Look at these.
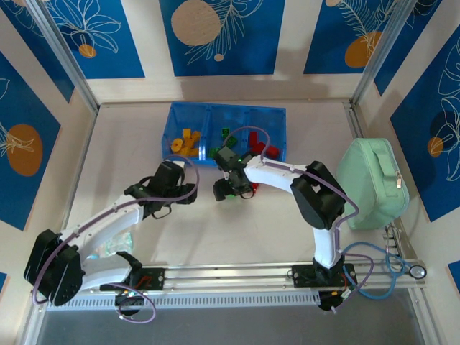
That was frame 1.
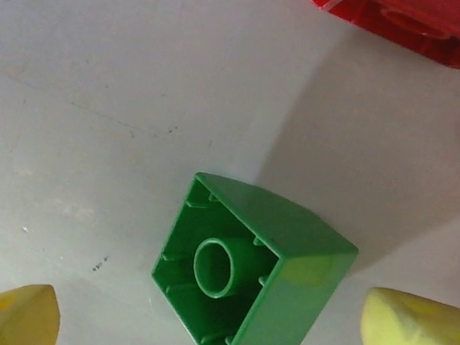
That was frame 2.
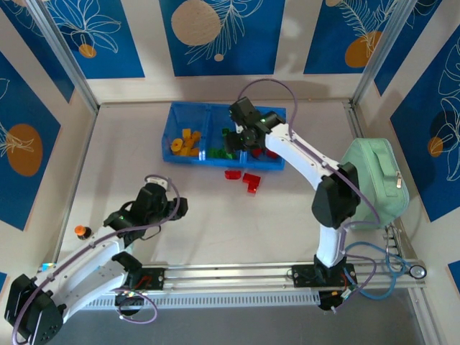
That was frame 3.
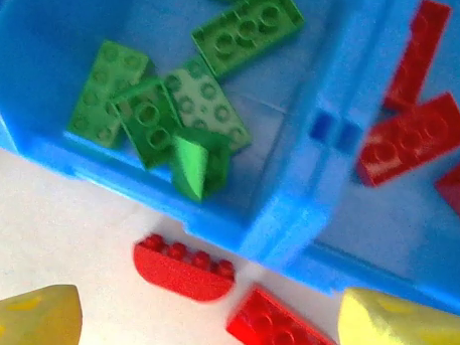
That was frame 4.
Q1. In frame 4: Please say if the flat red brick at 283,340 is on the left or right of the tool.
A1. right

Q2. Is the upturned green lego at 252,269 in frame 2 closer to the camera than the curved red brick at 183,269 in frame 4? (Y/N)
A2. Y

